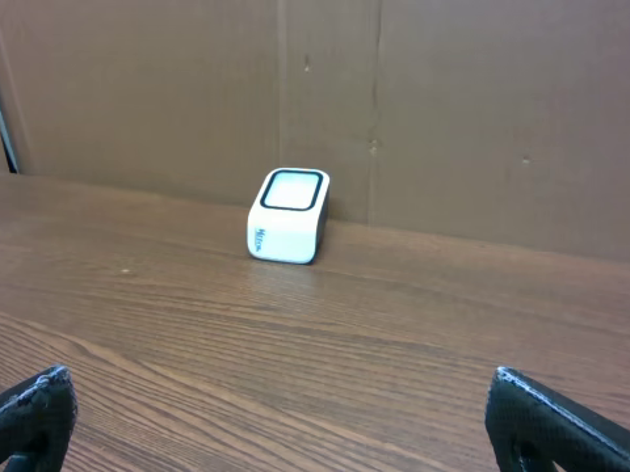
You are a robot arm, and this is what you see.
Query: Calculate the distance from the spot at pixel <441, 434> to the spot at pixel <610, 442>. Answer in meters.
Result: 0.277
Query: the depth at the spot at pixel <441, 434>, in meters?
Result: 0.314
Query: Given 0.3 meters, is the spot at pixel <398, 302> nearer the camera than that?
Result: nope
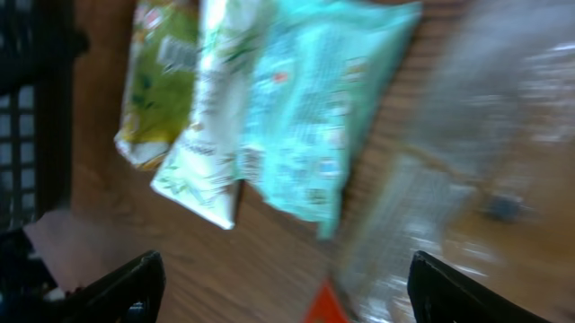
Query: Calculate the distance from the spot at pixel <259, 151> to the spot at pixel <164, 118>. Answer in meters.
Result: 0.100
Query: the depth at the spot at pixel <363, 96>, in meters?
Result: 0.152
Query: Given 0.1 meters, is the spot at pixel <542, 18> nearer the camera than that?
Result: nope
